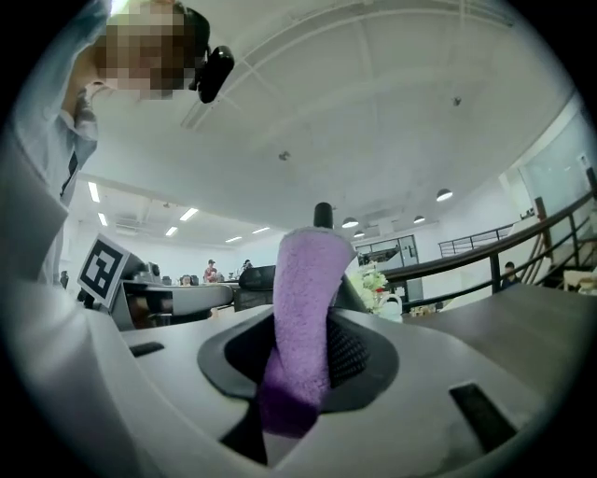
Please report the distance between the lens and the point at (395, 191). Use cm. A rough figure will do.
~390 cm.

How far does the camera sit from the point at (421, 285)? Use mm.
~5146 mm.

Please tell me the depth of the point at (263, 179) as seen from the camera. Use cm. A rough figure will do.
~281 cm.

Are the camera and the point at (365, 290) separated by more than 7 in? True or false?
True.

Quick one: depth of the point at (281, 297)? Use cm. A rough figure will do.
~9 cm.

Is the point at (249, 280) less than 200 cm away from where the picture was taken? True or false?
True.

